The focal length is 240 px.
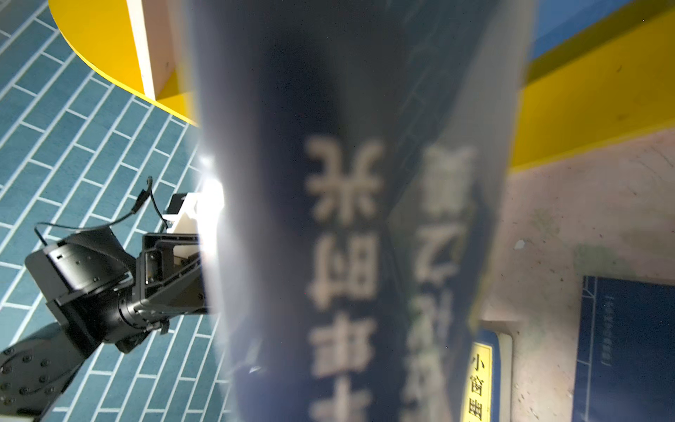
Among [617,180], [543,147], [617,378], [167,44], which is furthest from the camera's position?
[167,44]

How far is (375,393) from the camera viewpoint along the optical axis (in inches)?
2.94

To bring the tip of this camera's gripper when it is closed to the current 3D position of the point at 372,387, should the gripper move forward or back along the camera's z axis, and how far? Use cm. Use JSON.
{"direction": "back", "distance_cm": 2.0}

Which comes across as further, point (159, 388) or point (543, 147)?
point (159, 388)

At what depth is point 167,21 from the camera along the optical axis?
273 mm

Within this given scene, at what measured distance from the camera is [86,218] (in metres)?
0.518

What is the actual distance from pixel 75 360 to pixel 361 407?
1.014 ft

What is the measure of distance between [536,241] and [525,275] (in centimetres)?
3.5

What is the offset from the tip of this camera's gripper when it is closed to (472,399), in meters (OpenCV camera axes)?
(0.130, 0.116, 0.144)

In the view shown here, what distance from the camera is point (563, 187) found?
0.249 metres

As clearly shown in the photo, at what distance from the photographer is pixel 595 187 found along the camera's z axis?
0.228m

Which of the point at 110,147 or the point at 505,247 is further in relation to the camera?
the point at 110,147

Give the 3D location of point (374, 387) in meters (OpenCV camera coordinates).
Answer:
(0.010, 0.049, 0.075)

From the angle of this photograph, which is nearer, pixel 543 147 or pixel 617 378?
pixel 617 378

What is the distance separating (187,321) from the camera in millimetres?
587

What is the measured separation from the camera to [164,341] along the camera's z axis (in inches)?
21.93

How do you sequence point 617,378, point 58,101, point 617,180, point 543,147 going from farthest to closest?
point 58,101 > point 543,147 > point 617,180 > point 617,378

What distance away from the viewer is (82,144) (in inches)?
20.97

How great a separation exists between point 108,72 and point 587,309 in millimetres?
584

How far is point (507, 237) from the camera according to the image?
276 millimetres

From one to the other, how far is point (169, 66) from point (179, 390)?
0.633 meters

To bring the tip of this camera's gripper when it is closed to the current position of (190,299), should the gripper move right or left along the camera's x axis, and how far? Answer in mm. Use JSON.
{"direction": "left", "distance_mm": 141}

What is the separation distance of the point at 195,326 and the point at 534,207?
0.716m

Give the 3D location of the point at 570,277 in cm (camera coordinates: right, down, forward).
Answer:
(20.9, 4.8, 22.1)

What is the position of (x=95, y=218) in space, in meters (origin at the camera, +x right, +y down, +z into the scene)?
(-0.548, -0.006, 0.526)

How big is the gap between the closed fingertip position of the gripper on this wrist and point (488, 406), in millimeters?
223

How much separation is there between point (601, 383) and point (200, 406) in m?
0.737
